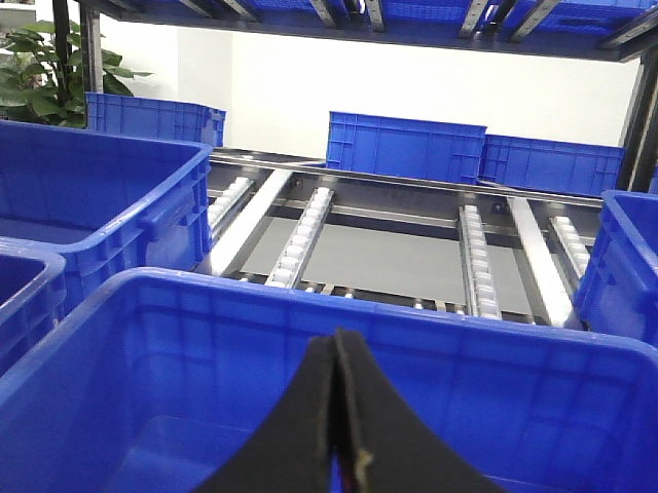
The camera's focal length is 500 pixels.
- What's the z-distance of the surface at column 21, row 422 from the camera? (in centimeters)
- 31.0 centimeters
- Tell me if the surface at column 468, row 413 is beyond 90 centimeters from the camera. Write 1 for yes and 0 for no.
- 0
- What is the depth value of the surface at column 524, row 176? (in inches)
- 67.2 inches
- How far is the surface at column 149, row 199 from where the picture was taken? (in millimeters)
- 554 millimeters
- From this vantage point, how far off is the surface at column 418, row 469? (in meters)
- 0.065 meters
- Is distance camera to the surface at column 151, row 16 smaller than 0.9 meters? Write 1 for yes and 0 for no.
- 0
